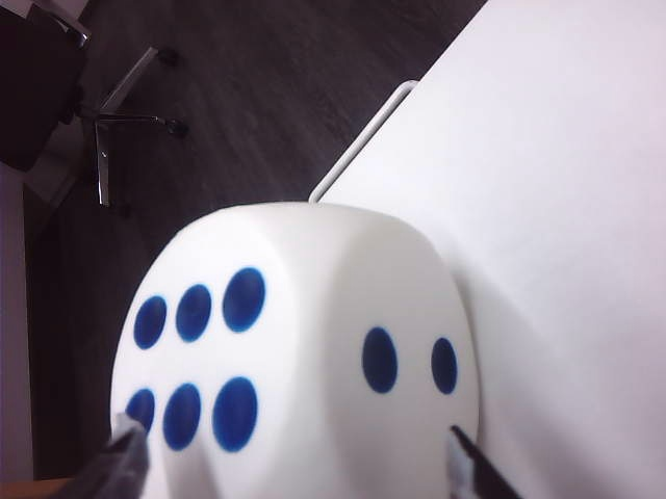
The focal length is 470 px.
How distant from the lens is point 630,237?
0.140m

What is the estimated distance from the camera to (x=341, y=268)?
0.114m

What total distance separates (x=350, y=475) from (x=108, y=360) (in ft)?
5.763

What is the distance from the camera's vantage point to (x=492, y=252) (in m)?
0.165

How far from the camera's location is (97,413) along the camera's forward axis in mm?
1601

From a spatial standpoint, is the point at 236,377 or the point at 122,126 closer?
the point at 236,377

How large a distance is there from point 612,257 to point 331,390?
0.314 ft

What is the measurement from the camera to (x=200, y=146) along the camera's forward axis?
1.612 metres

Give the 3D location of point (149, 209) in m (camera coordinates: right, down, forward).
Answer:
(-0.688, -0.140, 1.721)

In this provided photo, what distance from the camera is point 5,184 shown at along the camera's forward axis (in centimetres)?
218.2

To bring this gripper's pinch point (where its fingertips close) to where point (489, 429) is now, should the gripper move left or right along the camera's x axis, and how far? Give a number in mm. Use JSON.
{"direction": "right", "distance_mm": 57}

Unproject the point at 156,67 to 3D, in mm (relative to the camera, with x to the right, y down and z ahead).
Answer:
(-766, -761, 1998)

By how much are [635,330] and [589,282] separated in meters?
0.018

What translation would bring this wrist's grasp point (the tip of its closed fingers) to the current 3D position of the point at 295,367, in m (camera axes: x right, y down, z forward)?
(0.000, -0.012, 0.005)

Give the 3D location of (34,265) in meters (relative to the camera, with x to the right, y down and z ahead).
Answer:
(-1.353, 0.078, 2.115)

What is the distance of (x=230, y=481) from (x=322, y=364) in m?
0.032

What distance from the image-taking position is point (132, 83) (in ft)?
6.345

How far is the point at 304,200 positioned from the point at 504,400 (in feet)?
3.579

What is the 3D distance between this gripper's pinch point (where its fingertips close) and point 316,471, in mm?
11

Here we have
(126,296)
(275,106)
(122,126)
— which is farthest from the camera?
(122,126)

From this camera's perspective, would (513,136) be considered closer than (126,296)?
Yes

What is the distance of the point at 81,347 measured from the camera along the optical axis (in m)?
1.787

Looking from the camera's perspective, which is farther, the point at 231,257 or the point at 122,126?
the point at 122,126

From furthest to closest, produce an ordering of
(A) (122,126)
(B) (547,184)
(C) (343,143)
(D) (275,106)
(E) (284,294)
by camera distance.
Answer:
(A) (122,126) > (D) (275,106) > (C) (343,143) > (B) (547,184) > (E) (284,294)

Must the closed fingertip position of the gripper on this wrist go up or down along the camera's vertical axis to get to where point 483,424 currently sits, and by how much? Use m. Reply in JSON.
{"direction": "down", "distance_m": 0.020}

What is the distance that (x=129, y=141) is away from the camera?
1972 millimetres

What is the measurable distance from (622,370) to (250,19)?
1.741 m
